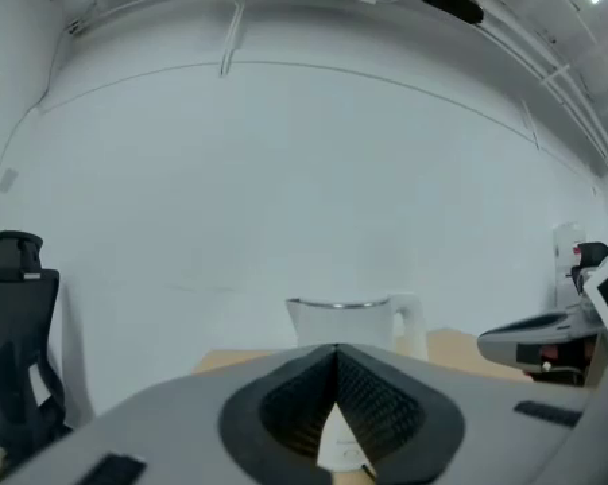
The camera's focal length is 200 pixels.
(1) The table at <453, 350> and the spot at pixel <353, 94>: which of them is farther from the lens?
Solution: the spot at pixel <353, 94>
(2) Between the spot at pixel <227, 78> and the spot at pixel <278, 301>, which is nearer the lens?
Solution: the spot at pixel <278, 301>
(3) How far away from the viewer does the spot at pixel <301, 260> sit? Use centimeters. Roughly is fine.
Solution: 70 centimeters
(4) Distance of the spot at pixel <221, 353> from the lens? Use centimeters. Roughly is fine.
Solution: 62 centimeters
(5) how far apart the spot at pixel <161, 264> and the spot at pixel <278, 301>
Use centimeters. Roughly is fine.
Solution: 44 centimeters
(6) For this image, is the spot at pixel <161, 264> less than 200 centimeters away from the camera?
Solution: yes
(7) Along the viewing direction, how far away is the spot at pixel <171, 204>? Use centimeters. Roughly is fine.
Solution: 69 centimeters
